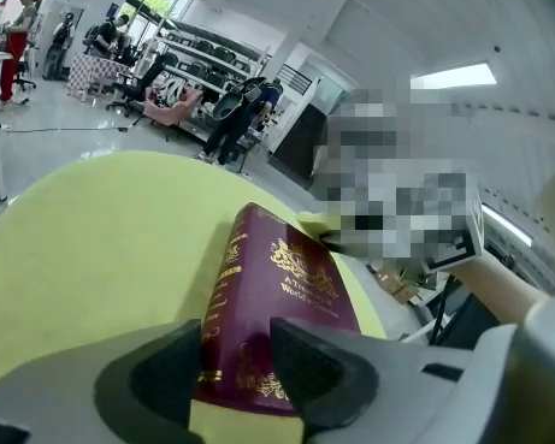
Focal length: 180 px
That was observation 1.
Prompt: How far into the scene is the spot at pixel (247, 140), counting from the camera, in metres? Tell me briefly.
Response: It's roughly 2.92 meters from the lens.

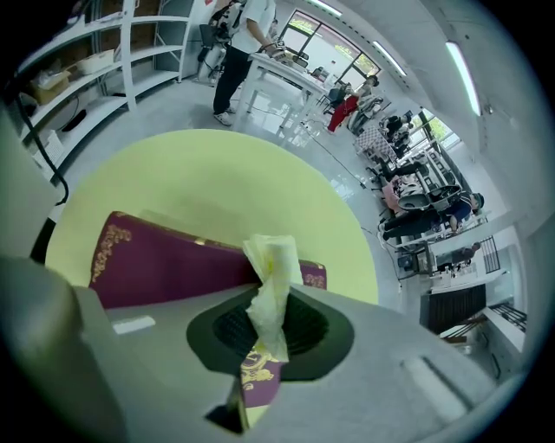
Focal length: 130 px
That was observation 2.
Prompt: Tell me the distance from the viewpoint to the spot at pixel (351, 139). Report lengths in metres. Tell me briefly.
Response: 3.01 meters, roughly.

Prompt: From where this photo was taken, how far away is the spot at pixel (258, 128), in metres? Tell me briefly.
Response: 1.40 meters, roughly.

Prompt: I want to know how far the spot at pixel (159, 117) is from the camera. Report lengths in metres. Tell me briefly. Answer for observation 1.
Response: That's 1.92 meters.

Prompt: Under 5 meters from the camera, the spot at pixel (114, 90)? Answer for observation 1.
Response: yes

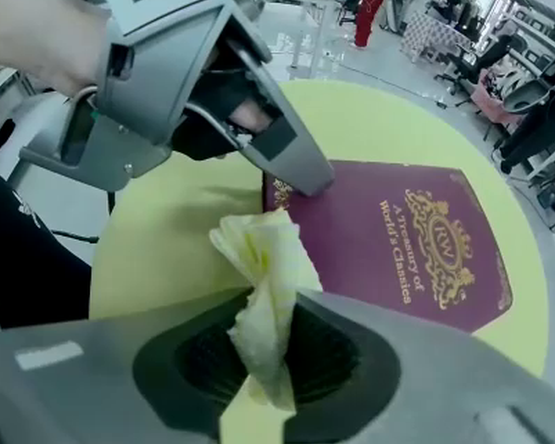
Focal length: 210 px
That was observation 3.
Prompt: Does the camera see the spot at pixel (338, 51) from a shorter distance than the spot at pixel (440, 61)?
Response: yes

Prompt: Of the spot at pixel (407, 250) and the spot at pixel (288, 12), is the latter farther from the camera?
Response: yes

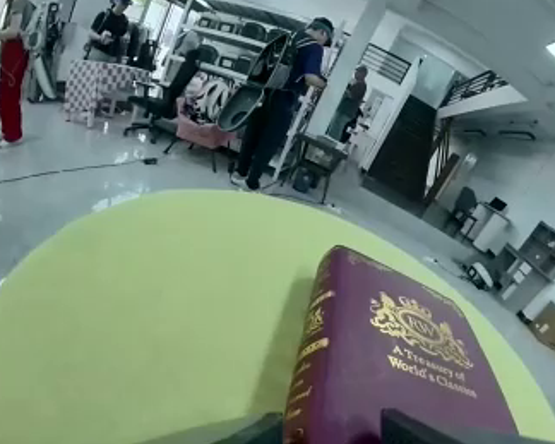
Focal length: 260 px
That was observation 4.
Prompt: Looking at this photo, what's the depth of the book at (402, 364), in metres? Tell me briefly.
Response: Roughly 0.10 meters.

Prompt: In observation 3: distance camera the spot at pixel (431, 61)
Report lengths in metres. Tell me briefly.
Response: Depth: 2.44 meters.

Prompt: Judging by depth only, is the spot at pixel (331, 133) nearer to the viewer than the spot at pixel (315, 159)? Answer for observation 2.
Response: no

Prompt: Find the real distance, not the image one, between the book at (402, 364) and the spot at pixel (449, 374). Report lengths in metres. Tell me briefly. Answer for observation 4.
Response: Close to 0.03 meters.

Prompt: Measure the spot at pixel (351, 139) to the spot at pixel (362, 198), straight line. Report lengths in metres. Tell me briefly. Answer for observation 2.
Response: roughly 2.28 meters

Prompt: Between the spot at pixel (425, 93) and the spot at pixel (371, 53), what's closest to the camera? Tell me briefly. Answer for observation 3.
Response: The spot at pixel (425, 93) is closest.

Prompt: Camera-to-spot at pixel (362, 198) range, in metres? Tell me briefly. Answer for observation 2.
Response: About 1.90 meters from the camera.

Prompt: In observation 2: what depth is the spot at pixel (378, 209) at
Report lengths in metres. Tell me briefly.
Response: Around 2.08 meters.

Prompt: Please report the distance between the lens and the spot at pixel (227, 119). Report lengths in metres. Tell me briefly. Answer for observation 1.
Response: It's roughly 2.06 meters from the lens.

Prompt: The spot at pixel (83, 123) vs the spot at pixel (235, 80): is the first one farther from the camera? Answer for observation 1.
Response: no

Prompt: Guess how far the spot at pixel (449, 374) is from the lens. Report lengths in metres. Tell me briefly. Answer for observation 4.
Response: It's 0.10 meters away.

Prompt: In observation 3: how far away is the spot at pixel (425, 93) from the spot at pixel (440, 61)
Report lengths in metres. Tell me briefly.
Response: The distance is about 1.96 meters.

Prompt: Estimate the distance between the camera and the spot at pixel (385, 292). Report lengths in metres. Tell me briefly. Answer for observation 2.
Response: Looks like 1.43 meters.

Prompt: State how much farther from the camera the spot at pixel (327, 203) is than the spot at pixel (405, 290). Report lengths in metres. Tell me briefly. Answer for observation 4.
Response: 2.99 meters.

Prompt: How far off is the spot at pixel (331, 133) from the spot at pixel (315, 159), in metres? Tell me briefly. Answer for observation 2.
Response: Straight line: 1.51 meters.

